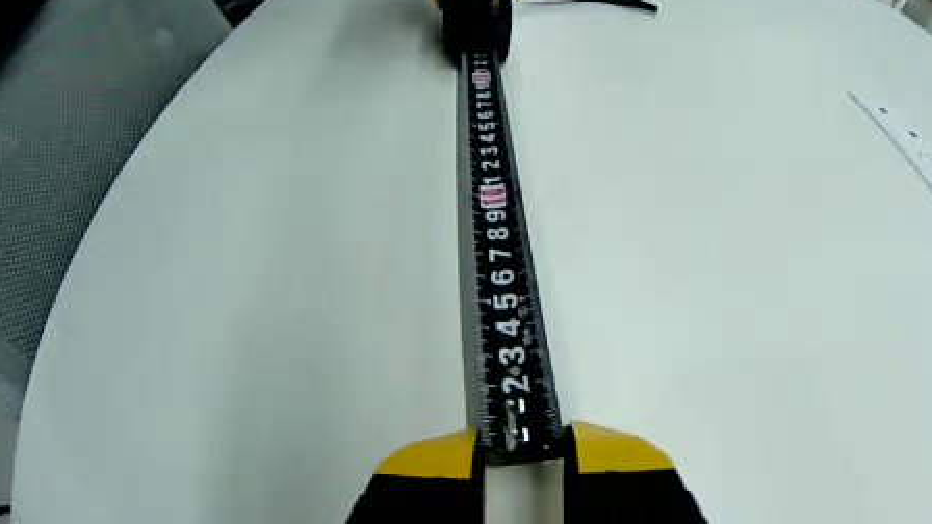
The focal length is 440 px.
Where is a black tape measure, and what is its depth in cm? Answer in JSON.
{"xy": [519, 425], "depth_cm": 11.5}
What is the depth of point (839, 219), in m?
0.192
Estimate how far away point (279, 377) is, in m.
0.133
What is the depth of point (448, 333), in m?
0.149
